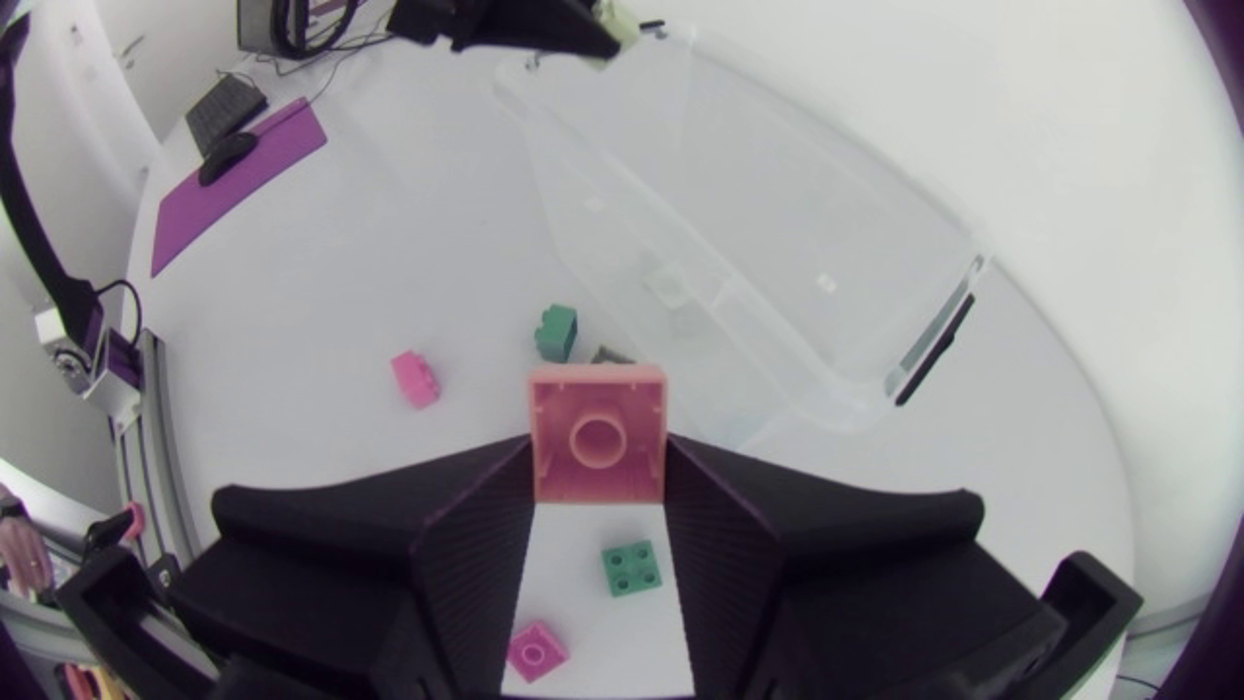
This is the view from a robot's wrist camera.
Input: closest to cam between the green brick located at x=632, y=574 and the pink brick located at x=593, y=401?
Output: The pink brick.
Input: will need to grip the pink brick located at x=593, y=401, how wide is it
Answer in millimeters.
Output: 31 mm.
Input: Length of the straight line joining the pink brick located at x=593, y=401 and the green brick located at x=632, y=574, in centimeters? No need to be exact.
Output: 19 cm.
